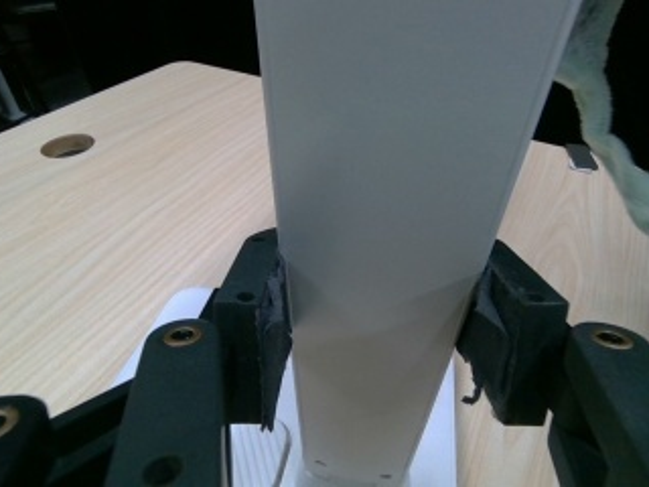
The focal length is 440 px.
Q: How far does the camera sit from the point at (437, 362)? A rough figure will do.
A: 99 millimeters.
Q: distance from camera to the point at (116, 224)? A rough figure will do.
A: 344 millimeters.
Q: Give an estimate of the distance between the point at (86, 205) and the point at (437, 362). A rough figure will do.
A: 349 millimeters.
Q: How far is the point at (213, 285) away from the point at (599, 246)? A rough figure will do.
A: 285 millimeters.
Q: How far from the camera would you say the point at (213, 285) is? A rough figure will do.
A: 295 millimeters.
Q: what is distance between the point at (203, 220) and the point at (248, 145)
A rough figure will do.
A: 125 millimeters.
